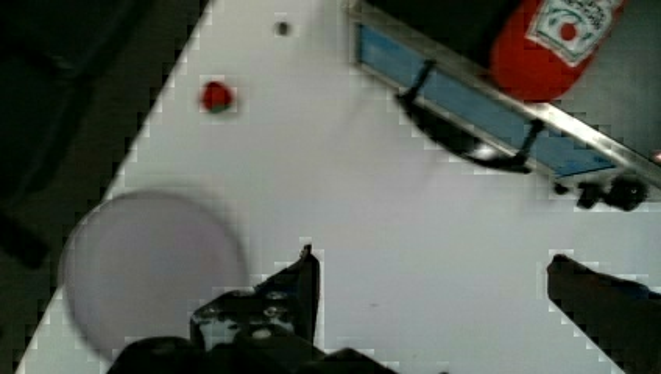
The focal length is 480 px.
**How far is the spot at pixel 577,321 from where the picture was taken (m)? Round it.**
0.15 metres

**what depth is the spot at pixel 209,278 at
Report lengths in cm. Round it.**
51 centimetres

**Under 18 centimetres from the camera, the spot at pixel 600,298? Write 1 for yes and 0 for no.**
1

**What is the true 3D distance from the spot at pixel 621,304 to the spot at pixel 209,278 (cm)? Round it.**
44 centimetres

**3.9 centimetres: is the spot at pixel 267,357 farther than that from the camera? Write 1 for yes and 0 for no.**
1

